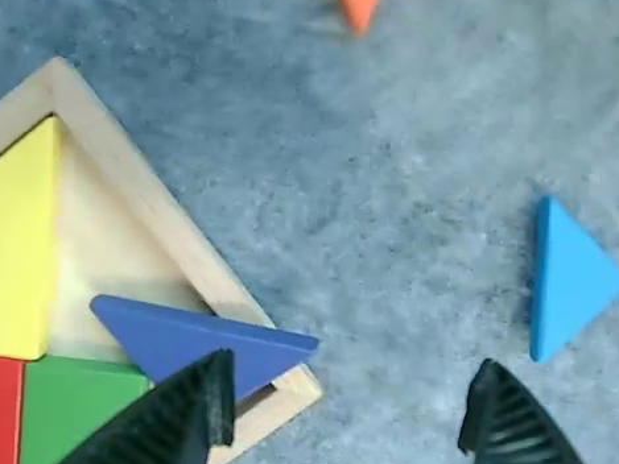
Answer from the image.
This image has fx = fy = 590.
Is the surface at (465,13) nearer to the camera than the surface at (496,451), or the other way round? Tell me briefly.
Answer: Going with the surface at (496,451).
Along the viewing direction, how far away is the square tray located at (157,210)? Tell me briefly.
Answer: About 168 millimeters from the camera.
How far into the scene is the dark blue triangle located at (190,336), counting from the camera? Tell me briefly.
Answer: Maybe 166 millimeters.
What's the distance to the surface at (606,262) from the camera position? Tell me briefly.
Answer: The camera is 174 millimeters from the surface at (606,262).
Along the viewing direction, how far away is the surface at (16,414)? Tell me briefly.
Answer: Approximately 169 millimeters.
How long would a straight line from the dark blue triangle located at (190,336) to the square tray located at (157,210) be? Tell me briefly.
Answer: Roughly 37 millimeters in a straight line.
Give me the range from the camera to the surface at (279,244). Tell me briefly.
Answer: Looks like 177 millimeters.
